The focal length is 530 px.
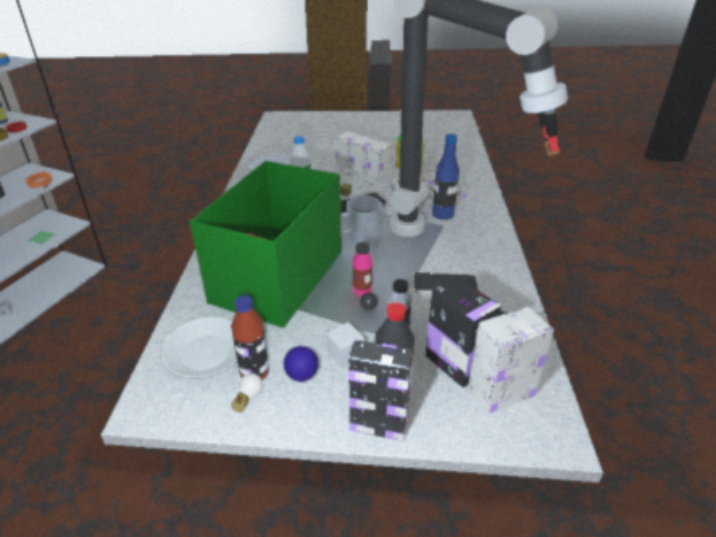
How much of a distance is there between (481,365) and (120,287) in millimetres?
1884

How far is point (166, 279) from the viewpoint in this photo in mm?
2367

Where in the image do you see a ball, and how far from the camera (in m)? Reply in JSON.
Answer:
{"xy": [300, 363], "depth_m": 0.967}

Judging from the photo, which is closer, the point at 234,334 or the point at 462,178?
the point at 234,334

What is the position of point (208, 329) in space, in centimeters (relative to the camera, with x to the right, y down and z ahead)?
(-31.4, 12.9, 110.2)

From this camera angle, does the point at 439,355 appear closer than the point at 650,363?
Yes

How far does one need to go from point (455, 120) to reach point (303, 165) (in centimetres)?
79.7

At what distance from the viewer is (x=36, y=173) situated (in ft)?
6.90

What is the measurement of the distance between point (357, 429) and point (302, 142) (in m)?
0.83

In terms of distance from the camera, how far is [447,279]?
1.24m

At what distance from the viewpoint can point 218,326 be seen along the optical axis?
110.3 centimetres

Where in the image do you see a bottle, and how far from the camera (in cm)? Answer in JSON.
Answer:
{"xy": [445, 181], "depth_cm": 139.0}

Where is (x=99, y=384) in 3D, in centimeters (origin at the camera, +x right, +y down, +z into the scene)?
(-94.2, 42.3, 188.2)

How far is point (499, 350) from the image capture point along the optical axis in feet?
2.87

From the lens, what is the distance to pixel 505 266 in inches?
51.05

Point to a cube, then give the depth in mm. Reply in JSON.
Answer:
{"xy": [342, 342], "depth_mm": 1018}

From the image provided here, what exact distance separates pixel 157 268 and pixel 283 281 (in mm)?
1588

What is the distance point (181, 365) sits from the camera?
1026mm

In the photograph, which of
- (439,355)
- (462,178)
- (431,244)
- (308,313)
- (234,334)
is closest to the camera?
(234,334)

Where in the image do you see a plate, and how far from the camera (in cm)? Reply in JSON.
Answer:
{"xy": [199, 347], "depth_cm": 106.9}

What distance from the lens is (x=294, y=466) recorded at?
1651mm
